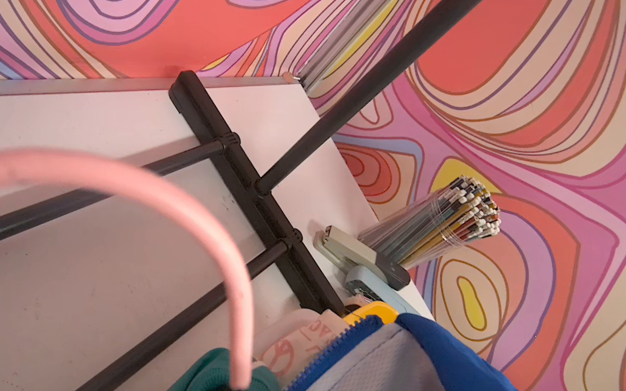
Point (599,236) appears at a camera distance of 582 mm.
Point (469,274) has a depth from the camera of 690 mm.
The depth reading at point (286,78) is 747 mm.
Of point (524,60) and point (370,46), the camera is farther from point (370,46).
